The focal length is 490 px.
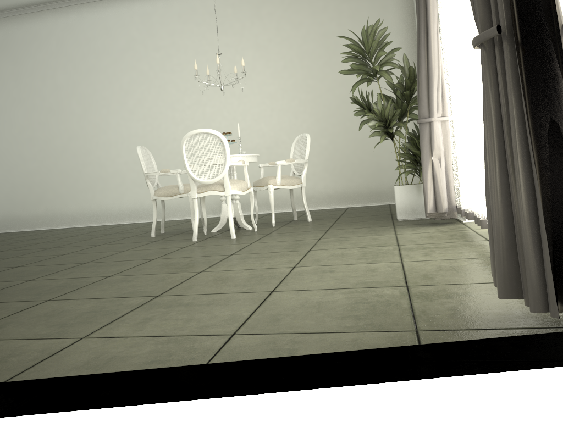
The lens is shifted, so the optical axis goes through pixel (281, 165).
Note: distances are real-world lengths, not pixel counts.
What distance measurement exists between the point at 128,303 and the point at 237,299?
0.54 metres

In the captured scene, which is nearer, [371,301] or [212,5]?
[371,301]

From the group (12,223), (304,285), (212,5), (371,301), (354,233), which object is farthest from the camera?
(12,223)

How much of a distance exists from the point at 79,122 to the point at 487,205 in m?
8.09

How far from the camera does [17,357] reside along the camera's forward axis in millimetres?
1636

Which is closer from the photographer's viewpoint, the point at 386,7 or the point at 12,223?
the point at 386,7

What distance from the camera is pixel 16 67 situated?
8.78 meters

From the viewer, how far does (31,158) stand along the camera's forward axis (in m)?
8.70

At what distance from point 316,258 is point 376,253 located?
0.38m

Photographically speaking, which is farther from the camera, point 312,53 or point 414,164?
point 312,53

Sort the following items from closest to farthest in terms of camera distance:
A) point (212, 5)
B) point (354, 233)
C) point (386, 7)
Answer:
point (354, 233) < point (386, 7) < point (212, 5)

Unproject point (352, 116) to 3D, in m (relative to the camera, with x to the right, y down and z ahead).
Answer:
(1.10, -0.75, 7.55)

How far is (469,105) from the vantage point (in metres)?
3.22

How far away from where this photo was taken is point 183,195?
5.41 m

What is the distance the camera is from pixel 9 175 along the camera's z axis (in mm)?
8787

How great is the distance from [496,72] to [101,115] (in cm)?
783

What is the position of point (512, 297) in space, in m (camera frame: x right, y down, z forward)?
(0.76, 0.43, 1.59)

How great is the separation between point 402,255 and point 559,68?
165cm

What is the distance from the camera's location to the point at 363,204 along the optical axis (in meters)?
7.49

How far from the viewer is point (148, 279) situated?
288 centimetres

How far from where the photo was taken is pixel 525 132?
1.54 meters

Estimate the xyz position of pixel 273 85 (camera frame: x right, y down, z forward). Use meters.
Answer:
(-0.13, -1.28, 7.80)

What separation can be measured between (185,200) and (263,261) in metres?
5.16
